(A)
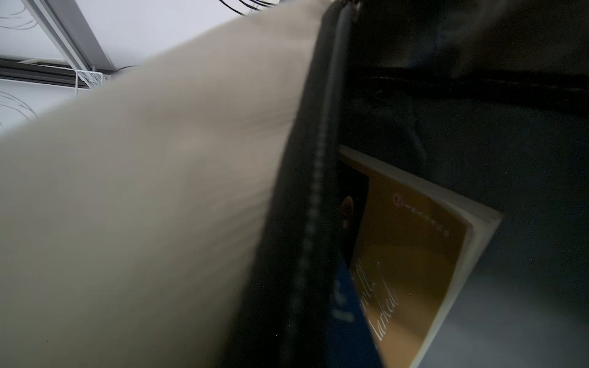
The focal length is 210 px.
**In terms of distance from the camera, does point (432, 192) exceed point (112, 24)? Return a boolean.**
False

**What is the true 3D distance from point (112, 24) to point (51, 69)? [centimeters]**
22.2 centimeters

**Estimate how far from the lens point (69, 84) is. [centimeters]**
54.1 centimeters

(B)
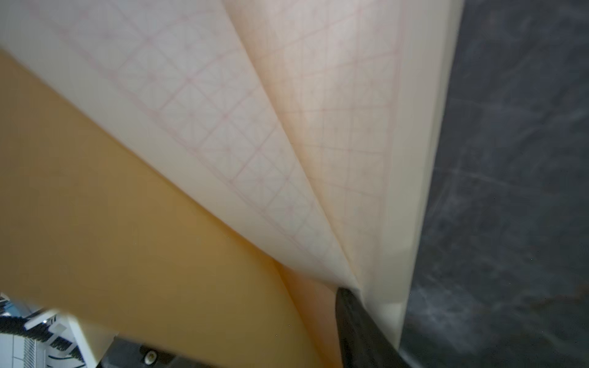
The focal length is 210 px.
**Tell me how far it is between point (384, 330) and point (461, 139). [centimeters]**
7.1 centimeters

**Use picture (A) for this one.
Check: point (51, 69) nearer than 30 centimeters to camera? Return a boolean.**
False

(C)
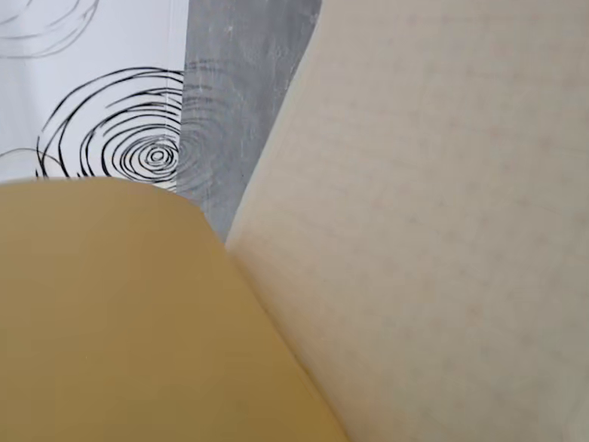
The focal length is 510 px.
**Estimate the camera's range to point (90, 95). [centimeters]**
61.0 centimeters

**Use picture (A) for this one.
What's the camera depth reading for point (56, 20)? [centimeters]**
40.1 centimeters

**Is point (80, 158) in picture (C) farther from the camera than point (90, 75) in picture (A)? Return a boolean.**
True

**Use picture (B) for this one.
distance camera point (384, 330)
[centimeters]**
8.2 centimeters

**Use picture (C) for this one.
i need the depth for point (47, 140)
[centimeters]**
63.9 centimeters

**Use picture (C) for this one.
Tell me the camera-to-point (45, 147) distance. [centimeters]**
64.6 centimeters

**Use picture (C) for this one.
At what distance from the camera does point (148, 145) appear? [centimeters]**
71.0 centimeters

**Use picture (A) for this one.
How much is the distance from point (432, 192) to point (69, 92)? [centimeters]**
82.5 centimeters

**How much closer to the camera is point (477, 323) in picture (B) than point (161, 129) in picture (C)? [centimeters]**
63.3 centimeters

